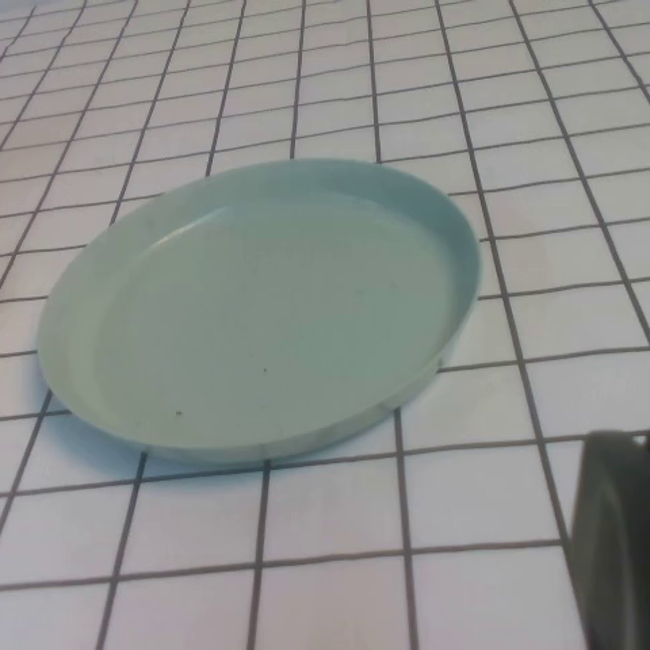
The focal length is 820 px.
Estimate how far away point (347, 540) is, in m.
0.286
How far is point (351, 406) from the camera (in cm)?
32.8
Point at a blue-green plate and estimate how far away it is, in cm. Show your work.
Location: (274, 304)
Edge pixels: (39, 357), (479, 269)
Span in pixels = √((479 − 39)² + (357 − 269)²) = 449 px
Actual span ≈ 19.5 cm
Depth = focal length × actual span ÷ span in pixels = 820 × 19.5 ÷ 449 = 35.6 cm
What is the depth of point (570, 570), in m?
0.264
